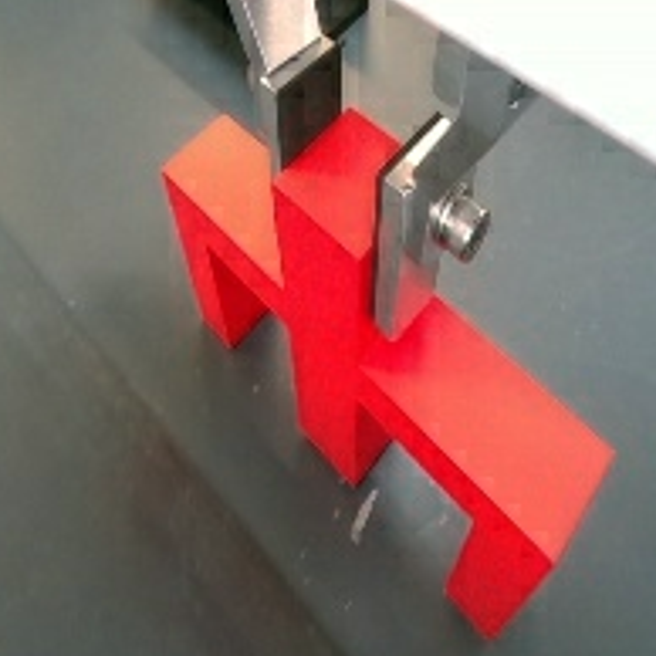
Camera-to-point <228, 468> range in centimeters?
about 21.2 centimetres
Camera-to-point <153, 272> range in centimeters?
about 25.4 centimetres
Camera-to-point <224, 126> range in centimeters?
about 19.4 centimetres
